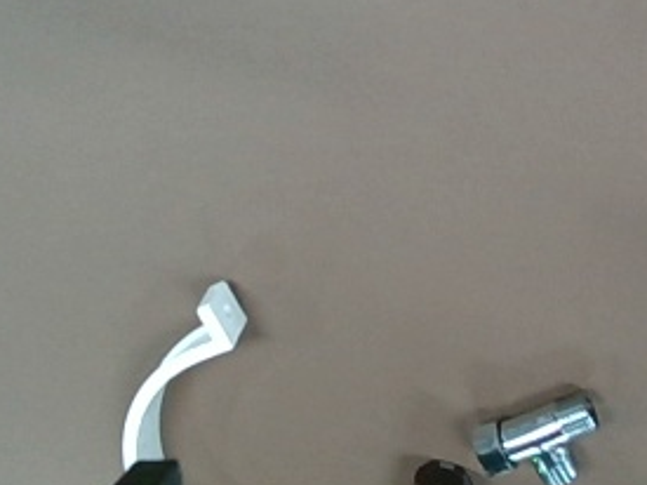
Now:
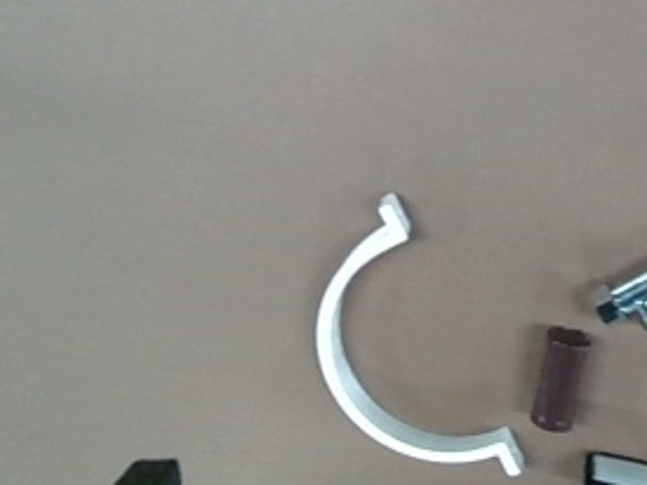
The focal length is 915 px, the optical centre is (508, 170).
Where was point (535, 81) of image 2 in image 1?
[414, 153]
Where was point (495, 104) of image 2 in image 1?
[359, 179]
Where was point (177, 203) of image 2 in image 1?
out of view
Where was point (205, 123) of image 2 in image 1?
out of view
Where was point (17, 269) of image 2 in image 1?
out of view
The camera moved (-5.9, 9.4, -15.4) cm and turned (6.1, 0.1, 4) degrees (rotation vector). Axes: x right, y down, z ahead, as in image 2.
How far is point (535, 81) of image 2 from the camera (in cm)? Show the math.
Match in image 1: (414, 153)
Lens distortion: small
Without the rotation = (414, 153) rotated by (-6.1, -0.1, -4) degrees = (414, 257)
Parallax in y = 257 - 81 = 176 px
Pixels from centre = 257 - 170 = 87 px
Depth = (focal length * move down - pixels from centre * move ahead) / parallax = (915 * 9.4 - 87 * (-15.4)) / 176 = (8601 - (-1339.8)) / 176 = 9940.8 / 176 = 56.5 cm
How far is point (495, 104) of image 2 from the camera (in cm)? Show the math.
Match in image 1: (359, 179)
Lens distortion: small
Without the rotation = (359, 179) rotated by (-6.1, -0.1, -4) degrees = (361, 287)
Parallax in y = 287 - 104 = 183 px
Pixels from centre = 287 - 170 = 117 px
Depth = (focal length * move down - pixels from centre * move ahead) / parallax = (915 * 9.4 - 117 * (-15.4)) / 183 = (8601 - (-1801.8)) / 183 = 10402.8 / 183 = 56.8 cm
